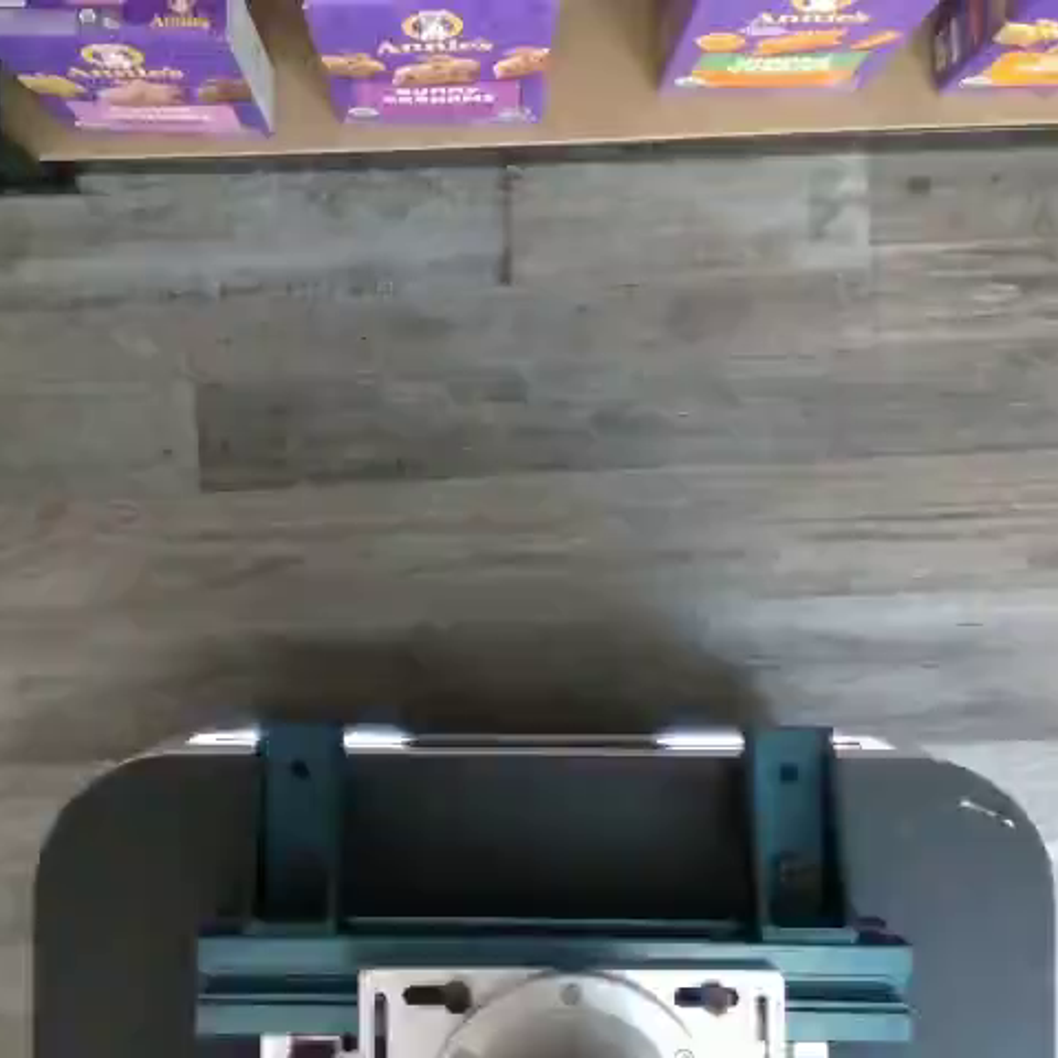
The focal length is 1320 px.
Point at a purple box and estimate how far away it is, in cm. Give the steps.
Position in the image: (406, 65)
Edge pixels: (322, 61), (547, 61)
Span in the image = 547 - 322 = 225 px
Real span ≈ 13.6 cm
Depth = focal length · real span / span in the image = 1320 · 13.6 / 225 = 79.8 cm
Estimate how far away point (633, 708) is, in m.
0.980
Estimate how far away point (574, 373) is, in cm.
98.6
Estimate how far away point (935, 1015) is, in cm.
64.3
